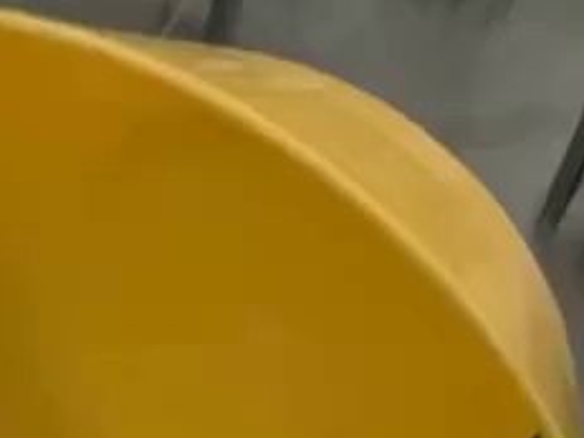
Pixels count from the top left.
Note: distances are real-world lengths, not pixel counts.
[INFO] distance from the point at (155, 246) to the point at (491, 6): 14.2 feet.
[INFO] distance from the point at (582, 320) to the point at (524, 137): 3.4 feet.
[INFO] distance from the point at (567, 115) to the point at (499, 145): 1.6 feet.
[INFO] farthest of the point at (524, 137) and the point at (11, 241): The point at (524, 137).
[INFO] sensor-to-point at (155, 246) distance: 0.5 feet.
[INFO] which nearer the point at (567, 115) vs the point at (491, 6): The point at (567, 115).
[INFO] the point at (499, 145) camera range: 10.3 feet.
